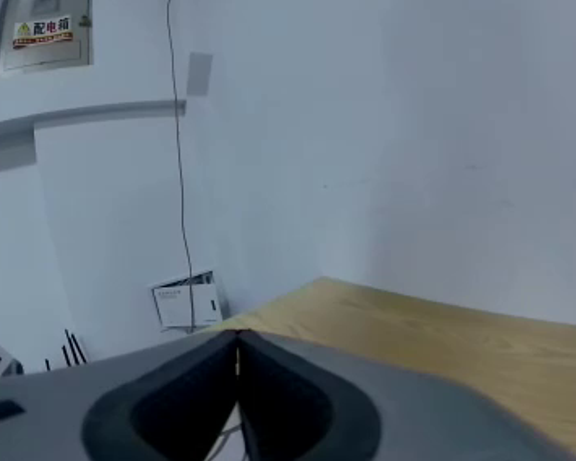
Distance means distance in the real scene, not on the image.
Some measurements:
Question: Distance between the spot at (213, 36) and the spot at (158, 189) please
Roughly is fine. Use a full sentence.
Answer: The Euclidean distance from the spot at (213, 36) to the spot at (158, 189) measures 68 cm.

Question: How far does the wall sign located at (44, 28) lie from the point of view of this shot? Roughly is fine. Use a full sentence.
Answer: The distance from the camera to the wall sign located at (44, 28) is 52 cm.

Question: How much farther from the camera is the spot at (399, 180) than the table located at (447, 356)? Roughly is fine. Use a full sentence.
Answer: Relative to the table located at (447, 356), the spot at (399, 180) is further back by 14 cm.

Question: Does the spot at (396, 356) appear closer to the camera than the spot at (213, 36) in this picture? (yes/no)
Answer: yes

